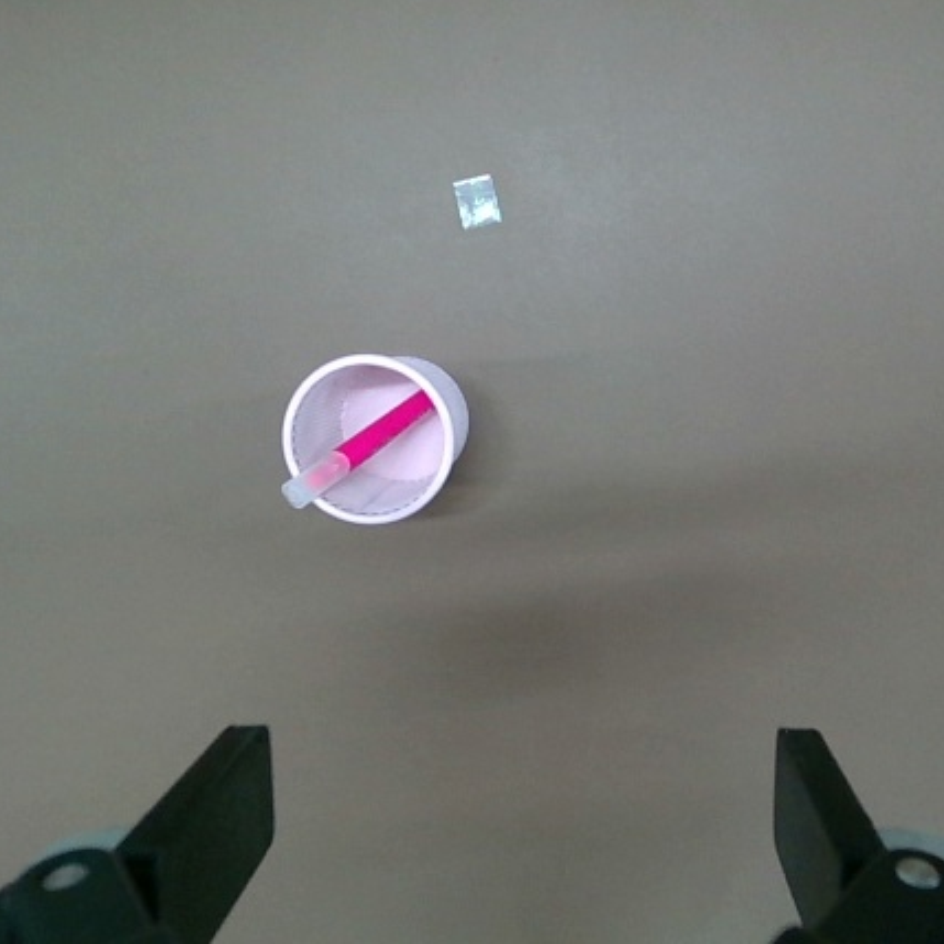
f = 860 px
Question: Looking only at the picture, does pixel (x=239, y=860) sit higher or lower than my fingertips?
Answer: lower

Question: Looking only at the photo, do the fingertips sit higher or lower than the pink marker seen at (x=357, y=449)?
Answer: lower

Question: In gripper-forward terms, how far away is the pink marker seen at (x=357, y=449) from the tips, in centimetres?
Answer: 30.0 centimetres

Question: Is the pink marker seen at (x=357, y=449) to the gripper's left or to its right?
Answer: left

